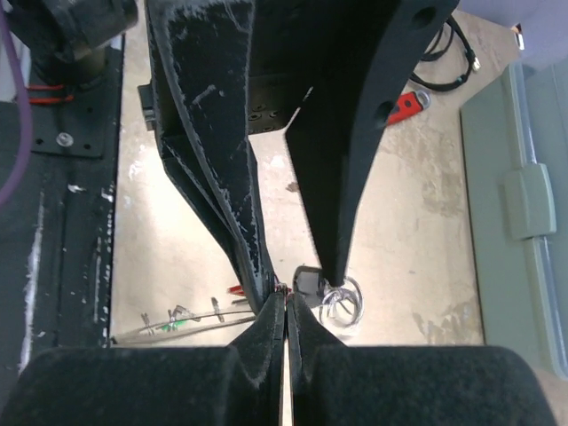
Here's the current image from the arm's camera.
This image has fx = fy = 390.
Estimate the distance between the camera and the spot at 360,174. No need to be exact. The range from the camera to the spot at 360,174 is 0.14 m.
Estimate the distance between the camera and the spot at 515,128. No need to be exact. The range from the camera to the spot at 515,128 is 0.51 m.
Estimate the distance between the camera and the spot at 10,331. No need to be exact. The range from the camera to the spot at 10,331 is 0.33 m.
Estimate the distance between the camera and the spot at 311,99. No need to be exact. The range from the camera to the spot at 311,99 is 0.15 m.
